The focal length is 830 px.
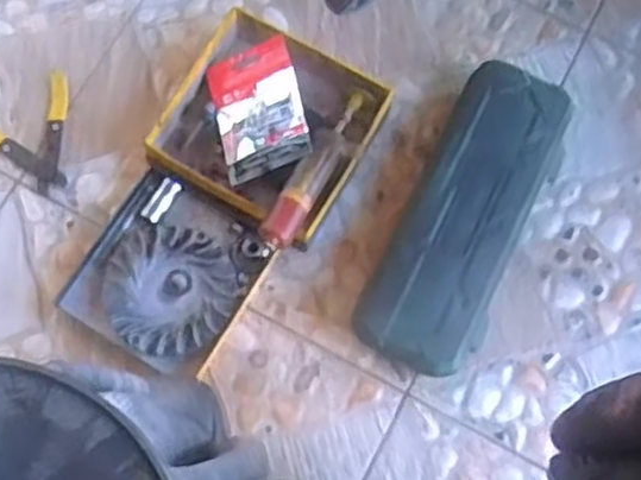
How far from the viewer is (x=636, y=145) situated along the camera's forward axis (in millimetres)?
823

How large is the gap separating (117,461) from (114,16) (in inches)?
25.76

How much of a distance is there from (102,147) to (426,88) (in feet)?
1.036

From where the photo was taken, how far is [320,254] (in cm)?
76.1

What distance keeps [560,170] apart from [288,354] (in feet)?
1.013

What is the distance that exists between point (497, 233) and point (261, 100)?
24.5 centimetres

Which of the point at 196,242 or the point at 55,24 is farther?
the point at 55,24

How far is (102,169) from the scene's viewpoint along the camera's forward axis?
0.771 meters

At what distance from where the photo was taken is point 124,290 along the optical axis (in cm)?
72.2

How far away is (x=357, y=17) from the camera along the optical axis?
83.0 cm

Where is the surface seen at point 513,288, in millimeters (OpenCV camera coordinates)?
(174, 44, 760)

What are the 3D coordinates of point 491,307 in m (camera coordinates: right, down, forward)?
(0.154, 0.060, 0.755)

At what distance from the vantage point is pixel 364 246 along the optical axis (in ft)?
2.516

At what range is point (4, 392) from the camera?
0.823 feet

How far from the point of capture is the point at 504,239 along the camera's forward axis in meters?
0.758

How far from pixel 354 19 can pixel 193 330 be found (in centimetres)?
35.3

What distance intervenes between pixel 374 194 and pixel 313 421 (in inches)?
8.50

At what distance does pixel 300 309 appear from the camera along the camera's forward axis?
745 mm

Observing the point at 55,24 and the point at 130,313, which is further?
the point at 55,24

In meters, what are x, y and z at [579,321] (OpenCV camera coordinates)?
(0.233, 0.073, 0.759)
